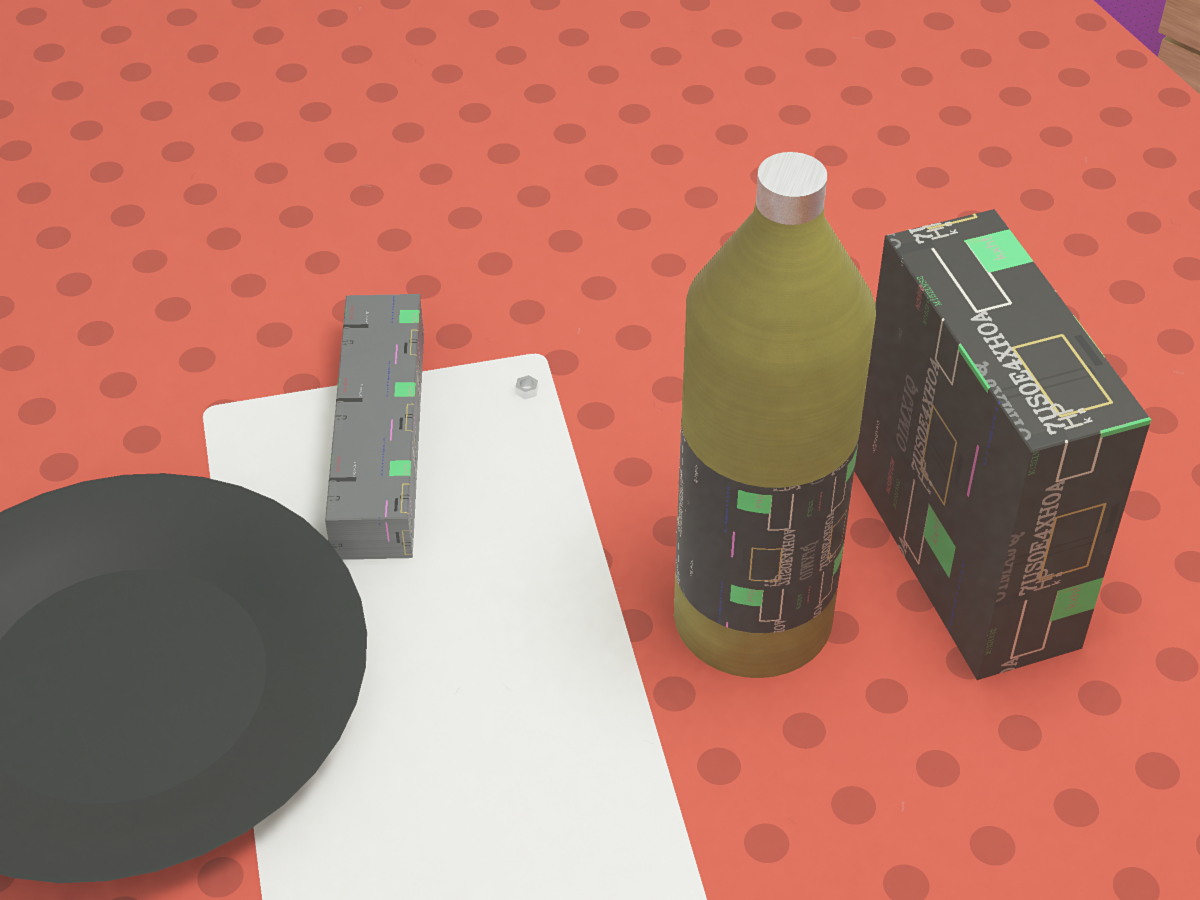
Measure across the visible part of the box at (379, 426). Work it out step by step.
Physical size ≈ 4.9 cm
Opposite edges: (334, 424), (418, 428)
Size in the image = √((418 − 334)² + (428 − 424)²) = 84 px
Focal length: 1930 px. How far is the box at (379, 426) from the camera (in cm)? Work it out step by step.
Depth = focal length × physical size ÷ size in the image = 1930 × 4.9 ÷ 84 = 112.6 cm
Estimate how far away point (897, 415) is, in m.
1.049
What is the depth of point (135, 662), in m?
1.040
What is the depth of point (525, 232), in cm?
128.2
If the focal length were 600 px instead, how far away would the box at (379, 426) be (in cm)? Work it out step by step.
Depth = focal length × physical size ÷ size in the image = 600 × 4.9 ÷ 84 = 35.0 cm
